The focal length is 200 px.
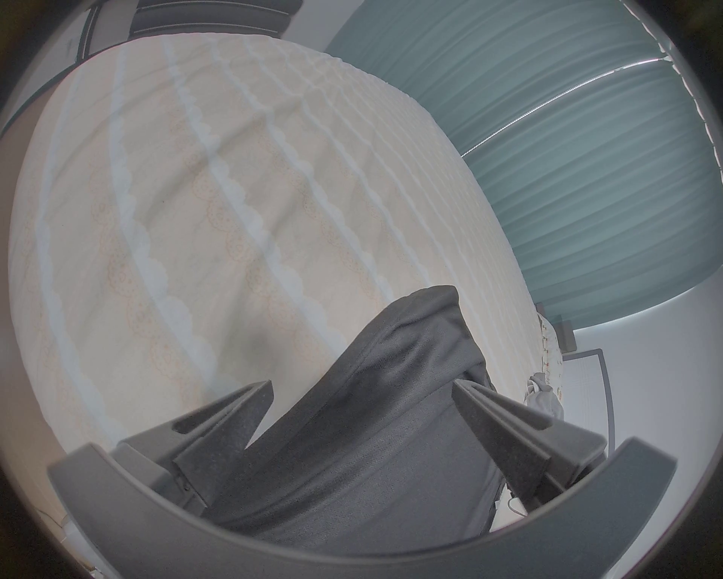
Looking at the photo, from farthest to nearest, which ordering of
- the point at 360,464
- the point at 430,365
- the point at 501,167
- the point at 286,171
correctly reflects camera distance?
1. the point at 501,167
2. the point at 430,365
3. the point at 286,171
4. the point at 360,464

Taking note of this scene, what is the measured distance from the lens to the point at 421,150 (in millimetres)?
421

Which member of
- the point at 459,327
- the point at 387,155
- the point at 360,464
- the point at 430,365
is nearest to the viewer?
the point at 360,464

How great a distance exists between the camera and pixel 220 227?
113 millimetres

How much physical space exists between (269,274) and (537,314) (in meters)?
1.612

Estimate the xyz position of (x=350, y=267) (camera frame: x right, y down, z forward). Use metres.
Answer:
(-0.010, -0.019, 0.171)

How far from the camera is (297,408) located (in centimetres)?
11.1

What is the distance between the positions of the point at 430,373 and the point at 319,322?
0.118 m

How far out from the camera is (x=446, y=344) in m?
0.203

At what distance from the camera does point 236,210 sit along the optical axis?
0.122 meters

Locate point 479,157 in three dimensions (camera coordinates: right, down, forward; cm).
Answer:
(82.6, -92.3, 107.1)

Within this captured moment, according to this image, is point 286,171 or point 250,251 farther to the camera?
point 286,171

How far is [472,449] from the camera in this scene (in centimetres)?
20.9

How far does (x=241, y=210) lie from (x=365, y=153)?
205mm

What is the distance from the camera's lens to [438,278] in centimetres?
26.1

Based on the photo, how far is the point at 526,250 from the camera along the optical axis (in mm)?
1185

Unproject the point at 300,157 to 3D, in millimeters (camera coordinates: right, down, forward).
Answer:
(-61, -134, 170)

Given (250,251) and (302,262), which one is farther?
(302,262)

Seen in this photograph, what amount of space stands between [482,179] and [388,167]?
134.1 centimetres

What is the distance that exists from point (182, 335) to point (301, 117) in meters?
0.260

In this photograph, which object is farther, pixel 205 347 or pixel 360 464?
pixel 360 464

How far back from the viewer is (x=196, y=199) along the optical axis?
10.4 centimetres

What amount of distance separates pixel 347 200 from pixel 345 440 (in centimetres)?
21.2
